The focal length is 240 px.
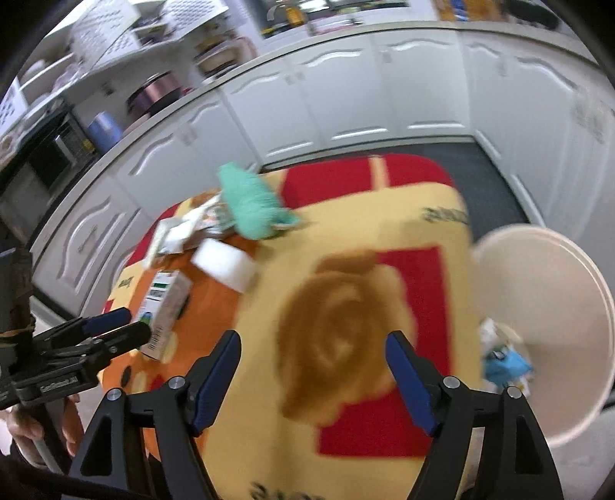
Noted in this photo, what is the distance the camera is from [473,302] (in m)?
0.139

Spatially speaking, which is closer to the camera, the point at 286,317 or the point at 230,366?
the point at 230,366

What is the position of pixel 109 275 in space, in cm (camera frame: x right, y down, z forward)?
(-66.8, 0.9, 58.5)

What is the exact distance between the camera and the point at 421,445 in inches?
3.95

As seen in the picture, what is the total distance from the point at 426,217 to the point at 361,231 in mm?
62

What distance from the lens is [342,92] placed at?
981 mm

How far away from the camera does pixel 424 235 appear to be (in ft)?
0.601

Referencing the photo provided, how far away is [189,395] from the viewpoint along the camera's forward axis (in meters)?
0.066

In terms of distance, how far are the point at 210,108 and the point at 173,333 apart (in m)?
1.291

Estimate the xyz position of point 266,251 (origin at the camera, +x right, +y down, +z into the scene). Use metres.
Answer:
(-0.044, -0.022, 0.242)

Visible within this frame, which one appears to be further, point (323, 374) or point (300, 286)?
point (300, 286)

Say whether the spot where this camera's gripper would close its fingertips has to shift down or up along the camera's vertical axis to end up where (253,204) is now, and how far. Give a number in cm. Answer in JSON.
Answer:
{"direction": "up", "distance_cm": 10.3}

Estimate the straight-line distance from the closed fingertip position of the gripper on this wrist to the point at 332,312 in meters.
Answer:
0.050

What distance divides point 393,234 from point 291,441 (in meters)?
0.181

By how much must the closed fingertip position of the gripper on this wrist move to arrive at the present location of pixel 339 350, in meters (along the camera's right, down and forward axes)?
(0.020, 0.017, 0.027)

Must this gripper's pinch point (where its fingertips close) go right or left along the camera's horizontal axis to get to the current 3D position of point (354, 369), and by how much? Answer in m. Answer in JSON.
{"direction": "right", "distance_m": 0.029}

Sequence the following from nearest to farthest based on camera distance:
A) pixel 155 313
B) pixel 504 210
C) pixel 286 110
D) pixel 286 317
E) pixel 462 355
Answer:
pixel 462 355, pixel 286 317, pixel 155 313, pixel 504 210, pixel 286 110

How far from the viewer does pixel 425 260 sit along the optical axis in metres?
0.171

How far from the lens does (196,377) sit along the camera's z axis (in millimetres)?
74

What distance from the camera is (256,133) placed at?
50.72 inches

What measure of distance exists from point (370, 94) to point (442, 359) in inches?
51.89

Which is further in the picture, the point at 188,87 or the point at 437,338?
the point at 188,87

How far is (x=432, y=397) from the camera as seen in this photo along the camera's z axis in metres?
0.064

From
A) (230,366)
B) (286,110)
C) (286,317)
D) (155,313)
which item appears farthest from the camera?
(286,110)

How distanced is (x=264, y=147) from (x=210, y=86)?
22.09 inches

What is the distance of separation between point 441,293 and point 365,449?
0.117 metres

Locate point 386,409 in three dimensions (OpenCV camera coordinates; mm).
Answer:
(47, 83, 123)
